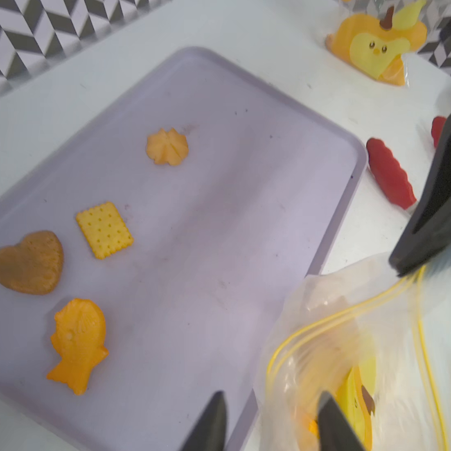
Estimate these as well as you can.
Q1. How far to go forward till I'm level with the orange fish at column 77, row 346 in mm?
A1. 95 mm

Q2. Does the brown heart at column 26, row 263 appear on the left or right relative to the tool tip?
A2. left

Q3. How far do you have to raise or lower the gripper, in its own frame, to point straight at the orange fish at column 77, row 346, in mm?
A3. down 81 mm

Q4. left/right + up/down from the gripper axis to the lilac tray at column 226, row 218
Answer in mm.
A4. left 27 mm, down 28 mm

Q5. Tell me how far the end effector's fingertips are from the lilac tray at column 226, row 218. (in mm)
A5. 214 mm

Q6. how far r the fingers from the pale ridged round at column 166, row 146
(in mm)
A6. 276 mm

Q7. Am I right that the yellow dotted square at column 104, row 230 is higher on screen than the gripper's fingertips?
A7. yes

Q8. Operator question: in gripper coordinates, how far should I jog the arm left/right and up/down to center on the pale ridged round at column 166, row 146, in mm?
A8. left 96 mm, up 35 mm

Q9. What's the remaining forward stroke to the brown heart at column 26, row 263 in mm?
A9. 139 mm

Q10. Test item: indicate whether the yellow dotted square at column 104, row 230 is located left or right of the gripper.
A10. left

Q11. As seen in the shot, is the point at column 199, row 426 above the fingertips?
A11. no

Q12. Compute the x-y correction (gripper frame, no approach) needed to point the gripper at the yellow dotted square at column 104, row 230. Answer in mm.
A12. left 141 mm, down 24 mm

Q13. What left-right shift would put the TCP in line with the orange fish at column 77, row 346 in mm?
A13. left 139 mm

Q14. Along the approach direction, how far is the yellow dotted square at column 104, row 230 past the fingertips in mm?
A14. 174 mm

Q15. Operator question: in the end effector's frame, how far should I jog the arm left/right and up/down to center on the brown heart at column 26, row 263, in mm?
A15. left 194 mm, down 37 mm

